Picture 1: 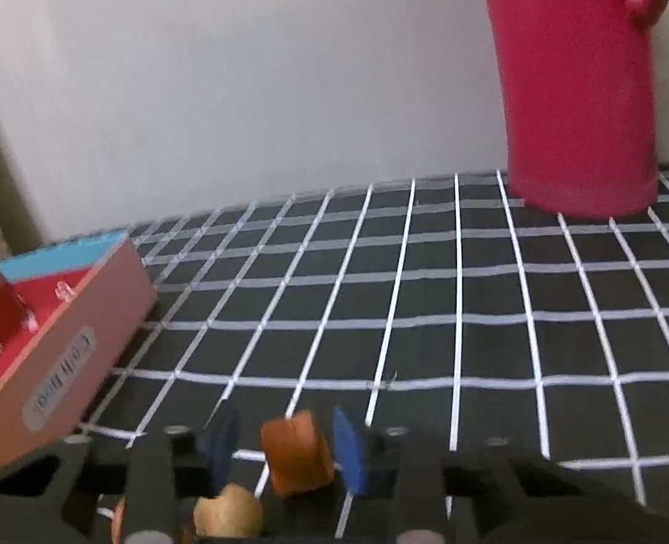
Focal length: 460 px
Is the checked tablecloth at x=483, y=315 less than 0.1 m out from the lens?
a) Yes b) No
b
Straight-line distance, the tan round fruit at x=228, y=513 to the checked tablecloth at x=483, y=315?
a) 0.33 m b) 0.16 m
b
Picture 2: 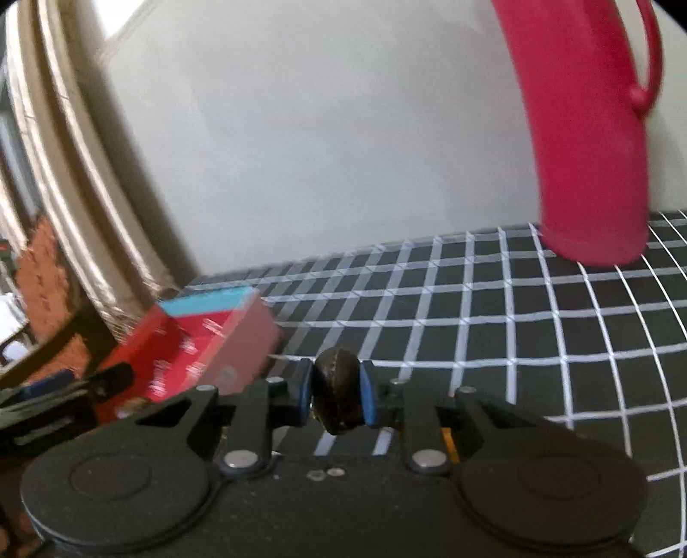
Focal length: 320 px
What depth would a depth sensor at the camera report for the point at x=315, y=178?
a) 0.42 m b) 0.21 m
a
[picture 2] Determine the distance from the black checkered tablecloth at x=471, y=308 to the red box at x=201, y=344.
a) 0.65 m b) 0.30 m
b
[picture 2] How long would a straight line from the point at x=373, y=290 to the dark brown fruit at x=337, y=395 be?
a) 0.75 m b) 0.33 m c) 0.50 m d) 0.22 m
d
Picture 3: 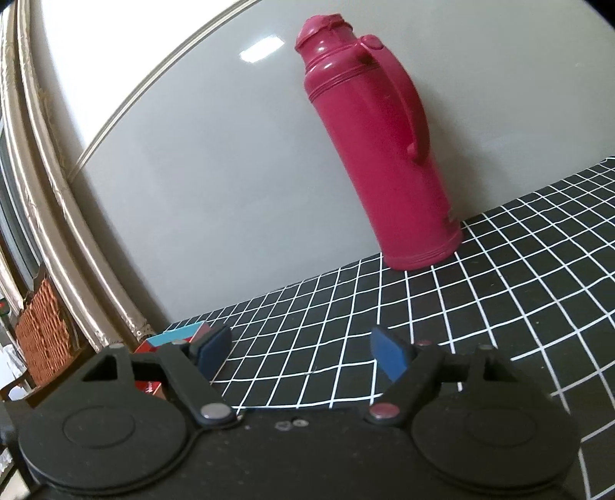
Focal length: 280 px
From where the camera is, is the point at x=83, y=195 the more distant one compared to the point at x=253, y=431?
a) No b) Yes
b
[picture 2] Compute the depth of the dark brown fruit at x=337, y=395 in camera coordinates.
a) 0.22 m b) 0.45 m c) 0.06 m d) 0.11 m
d
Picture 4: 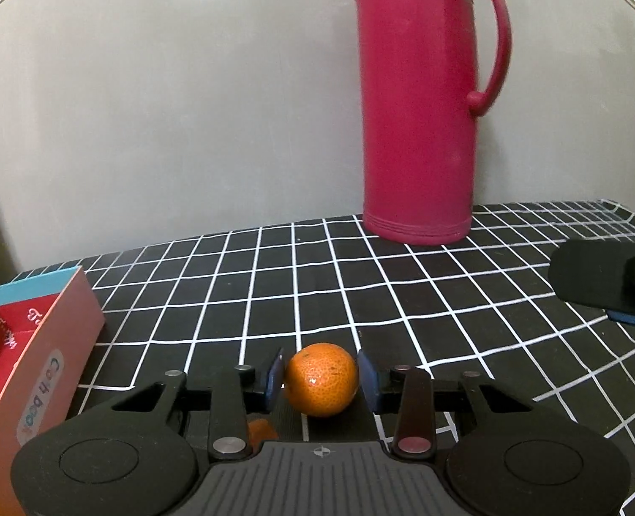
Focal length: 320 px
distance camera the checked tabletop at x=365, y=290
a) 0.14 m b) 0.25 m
b
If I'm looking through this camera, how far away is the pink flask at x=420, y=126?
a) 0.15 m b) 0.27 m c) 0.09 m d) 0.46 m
b
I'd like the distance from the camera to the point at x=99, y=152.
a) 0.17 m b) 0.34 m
b
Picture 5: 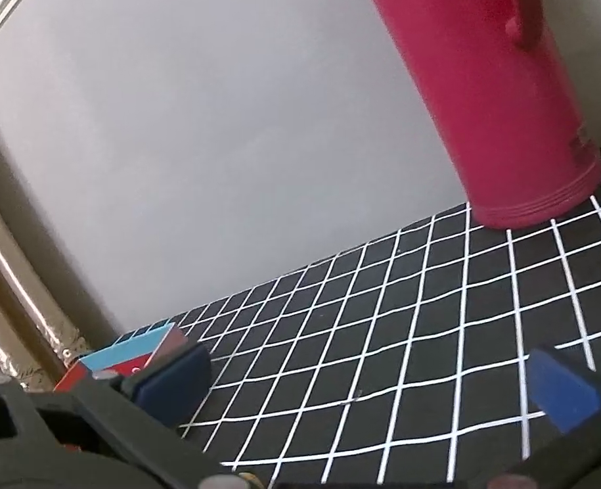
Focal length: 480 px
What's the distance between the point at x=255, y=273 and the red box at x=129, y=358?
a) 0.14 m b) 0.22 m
b
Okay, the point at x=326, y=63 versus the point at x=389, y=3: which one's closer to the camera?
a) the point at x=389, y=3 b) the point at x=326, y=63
a
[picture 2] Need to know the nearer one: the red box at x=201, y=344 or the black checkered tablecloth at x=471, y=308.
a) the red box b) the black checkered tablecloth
b
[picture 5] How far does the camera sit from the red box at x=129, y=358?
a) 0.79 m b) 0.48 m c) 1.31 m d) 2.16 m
b
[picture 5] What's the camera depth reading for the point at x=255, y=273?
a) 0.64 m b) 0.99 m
a
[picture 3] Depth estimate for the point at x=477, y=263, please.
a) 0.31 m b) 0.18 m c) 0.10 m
a
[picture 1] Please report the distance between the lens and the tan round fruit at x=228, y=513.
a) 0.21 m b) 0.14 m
b
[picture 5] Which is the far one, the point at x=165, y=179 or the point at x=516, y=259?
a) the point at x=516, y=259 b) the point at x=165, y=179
b
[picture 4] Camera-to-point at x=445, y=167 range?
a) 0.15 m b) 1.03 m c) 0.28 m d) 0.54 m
c
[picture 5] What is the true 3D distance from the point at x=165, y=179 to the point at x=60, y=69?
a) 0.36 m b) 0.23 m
b
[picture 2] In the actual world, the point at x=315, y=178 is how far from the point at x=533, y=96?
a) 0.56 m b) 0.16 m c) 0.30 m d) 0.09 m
c
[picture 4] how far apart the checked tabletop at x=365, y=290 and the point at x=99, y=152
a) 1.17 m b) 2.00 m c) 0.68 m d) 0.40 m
d
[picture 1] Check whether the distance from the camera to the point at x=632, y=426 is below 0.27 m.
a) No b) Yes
b
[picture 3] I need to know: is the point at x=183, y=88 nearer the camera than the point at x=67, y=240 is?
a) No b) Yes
b
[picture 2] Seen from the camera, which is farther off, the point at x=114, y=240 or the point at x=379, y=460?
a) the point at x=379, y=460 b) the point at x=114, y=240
b
